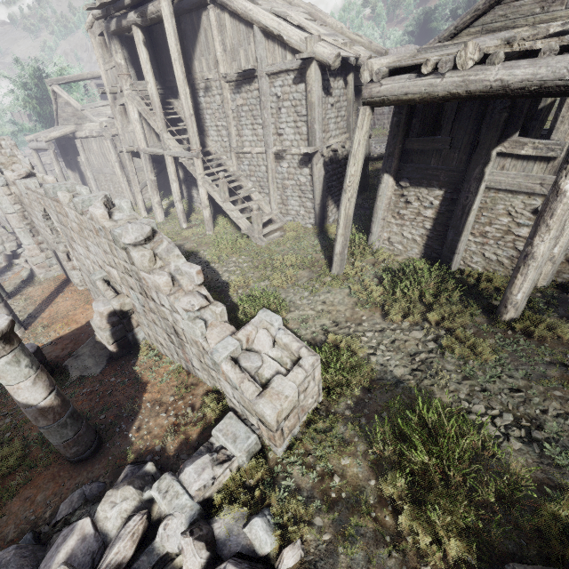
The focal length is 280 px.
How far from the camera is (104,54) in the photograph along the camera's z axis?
14102mm

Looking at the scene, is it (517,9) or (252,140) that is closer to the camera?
(517,9)

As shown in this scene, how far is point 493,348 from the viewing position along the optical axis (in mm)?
5691

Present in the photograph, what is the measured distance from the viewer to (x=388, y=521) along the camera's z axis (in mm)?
3688

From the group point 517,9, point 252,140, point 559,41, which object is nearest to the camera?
point 559,41

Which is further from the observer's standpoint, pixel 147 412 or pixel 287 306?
pixel 287 306

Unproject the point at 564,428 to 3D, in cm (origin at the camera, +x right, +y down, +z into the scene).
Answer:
(416, 214, 422)

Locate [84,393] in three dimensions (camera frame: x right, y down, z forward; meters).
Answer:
(-4.99, 2.72, 7.11)

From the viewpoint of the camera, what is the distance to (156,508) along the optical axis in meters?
4.16

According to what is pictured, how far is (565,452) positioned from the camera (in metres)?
3.82

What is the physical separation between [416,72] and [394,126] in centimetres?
137

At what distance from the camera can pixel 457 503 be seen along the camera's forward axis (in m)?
3.31

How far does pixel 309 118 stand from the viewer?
1082 cm

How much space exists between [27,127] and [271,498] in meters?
42.5

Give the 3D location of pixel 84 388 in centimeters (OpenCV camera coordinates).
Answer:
(-509, 266, 726)

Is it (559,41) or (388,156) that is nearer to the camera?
(559,41)

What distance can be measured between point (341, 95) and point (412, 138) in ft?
16.4

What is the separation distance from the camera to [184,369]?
23.9 ft

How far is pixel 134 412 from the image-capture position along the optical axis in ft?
21.0

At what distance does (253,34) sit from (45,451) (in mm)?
14531

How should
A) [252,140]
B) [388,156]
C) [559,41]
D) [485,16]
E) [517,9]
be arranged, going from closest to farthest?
[559,41] < [517,9] < [485,16] < [388,156] < [252,140]

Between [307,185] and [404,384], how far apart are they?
942 cm

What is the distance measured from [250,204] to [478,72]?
9665 mm
